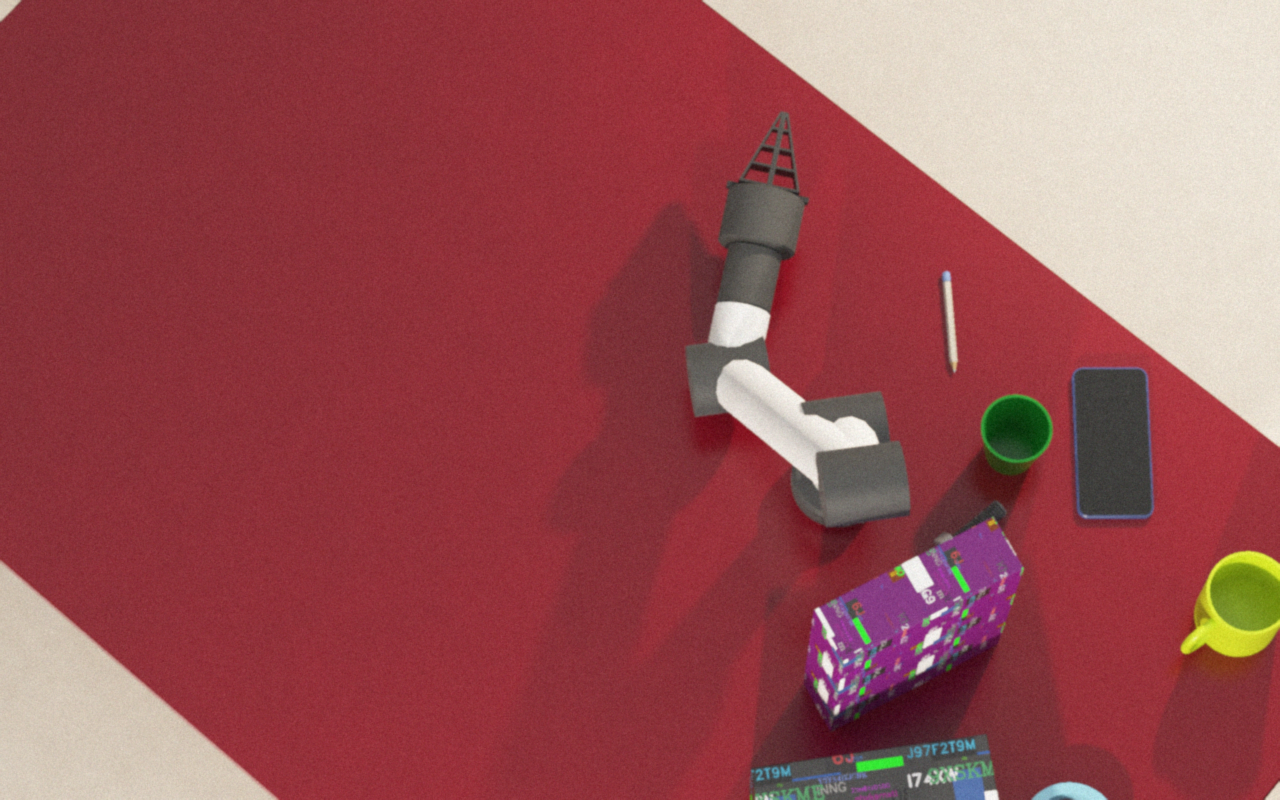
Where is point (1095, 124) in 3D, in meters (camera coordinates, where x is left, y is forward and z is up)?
(-0.581, 4.659, 0.352)

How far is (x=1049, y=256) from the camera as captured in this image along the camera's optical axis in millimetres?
4602

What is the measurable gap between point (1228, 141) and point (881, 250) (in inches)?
39.16

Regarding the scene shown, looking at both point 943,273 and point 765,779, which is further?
point 943,273

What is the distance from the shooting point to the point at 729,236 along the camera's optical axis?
370.1cm

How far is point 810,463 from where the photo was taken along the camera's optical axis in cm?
349.3

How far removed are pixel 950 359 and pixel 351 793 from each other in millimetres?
757

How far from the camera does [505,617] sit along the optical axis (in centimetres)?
368.5

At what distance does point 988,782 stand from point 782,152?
68.8 centimetres

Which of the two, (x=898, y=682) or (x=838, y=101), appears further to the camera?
(x=838, y=101)

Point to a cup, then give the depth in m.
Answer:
(1015, 433), 3.738 m

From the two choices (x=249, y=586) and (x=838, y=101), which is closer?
(x=249, y=586)

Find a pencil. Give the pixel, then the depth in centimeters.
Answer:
(950, 320), 377.3 centimeters

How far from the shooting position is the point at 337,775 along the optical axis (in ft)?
11.925

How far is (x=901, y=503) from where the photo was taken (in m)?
3.433

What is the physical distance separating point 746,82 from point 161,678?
879 millimetres

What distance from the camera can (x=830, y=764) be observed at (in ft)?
11.595

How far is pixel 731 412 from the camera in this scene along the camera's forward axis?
11.958ft

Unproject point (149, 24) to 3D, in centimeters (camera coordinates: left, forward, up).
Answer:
(52.3, 389.4, 40.1)
